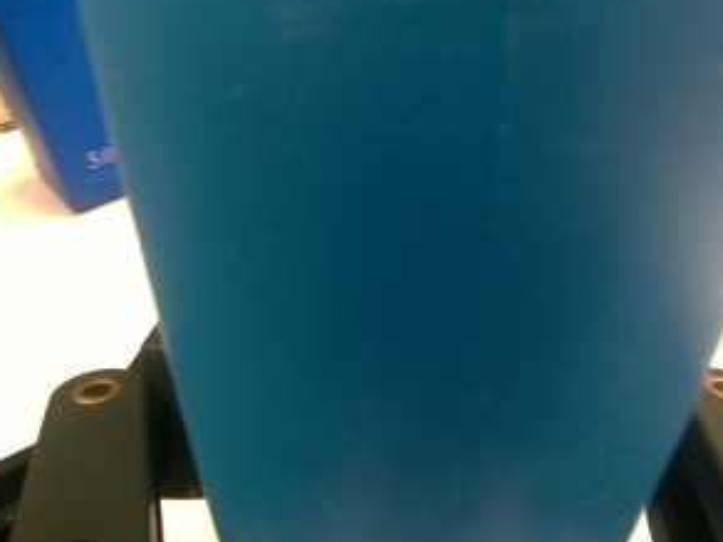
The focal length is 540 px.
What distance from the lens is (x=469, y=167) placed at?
1.63 inches

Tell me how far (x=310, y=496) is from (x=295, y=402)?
0.049ft

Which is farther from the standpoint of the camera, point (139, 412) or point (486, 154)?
point (139, 412)

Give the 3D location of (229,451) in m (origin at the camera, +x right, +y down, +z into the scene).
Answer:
(-0.015, 0.021, 0.062)

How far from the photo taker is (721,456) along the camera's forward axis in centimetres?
6.7

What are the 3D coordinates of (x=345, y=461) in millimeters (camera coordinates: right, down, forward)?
(-2, 21, 59)

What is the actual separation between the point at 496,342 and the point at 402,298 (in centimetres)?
1.0

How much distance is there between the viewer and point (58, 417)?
0.069m

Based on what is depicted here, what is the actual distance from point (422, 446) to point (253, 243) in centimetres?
2.8

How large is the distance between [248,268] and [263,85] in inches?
0.63

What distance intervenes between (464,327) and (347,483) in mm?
24

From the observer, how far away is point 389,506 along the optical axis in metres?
0.062

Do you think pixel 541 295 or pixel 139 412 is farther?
pixel 139 412

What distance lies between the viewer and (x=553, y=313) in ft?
0.160

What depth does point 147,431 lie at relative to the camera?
0.069m

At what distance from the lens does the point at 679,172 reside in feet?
0.141

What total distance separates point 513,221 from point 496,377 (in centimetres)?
1.7

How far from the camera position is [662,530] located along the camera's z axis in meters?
0.074

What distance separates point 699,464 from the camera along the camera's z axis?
0.069m

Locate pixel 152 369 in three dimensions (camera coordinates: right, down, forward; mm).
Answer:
(-33, 16, 83)

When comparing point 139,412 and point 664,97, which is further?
point 139,412
